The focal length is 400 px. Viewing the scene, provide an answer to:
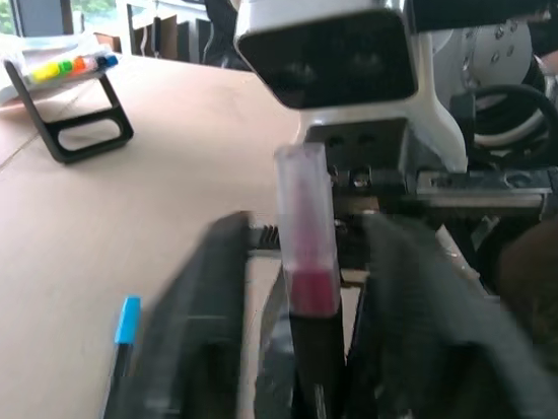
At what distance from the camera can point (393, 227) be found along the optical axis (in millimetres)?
89

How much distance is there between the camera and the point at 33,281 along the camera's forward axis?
0.237 m

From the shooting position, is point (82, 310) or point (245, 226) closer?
point (245, 226)

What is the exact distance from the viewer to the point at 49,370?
19.4cm

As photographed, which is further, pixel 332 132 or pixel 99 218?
pixel 99 218

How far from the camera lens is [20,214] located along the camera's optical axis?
0.931 ft

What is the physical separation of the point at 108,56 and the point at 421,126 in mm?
324

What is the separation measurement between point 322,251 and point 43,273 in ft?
0.743

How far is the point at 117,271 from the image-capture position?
0.257 m

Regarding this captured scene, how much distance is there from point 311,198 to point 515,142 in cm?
23.1

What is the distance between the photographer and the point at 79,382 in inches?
7.58

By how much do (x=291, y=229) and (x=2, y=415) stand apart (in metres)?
0.178

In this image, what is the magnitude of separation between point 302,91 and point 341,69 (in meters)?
0.018

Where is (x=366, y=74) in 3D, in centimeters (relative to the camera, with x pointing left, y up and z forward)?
(-2.2, 3.5, 10.2)

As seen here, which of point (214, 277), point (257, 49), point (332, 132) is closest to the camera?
point (214, 277)

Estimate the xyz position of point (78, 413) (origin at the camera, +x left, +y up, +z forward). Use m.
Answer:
(0.091, -0.093, 0.181)

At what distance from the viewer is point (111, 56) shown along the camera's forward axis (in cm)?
36.0

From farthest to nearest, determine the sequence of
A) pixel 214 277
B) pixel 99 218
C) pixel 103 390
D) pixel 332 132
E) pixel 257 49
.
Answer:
pixel 99 218, pixel 103 390, pixel 332 132, pixel 257 49, pixel 214 277

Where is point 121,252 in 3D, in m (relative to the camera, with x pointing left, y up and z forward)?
(0.107, -0.029, 0.271)

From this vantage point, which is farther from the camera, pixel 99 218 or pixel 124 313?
pixel 99 218

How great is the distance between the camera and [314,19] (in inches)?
3.31

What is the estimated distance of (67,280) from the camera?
0.797 ft

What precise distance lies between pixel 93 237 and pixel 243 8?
23.0 centimetres
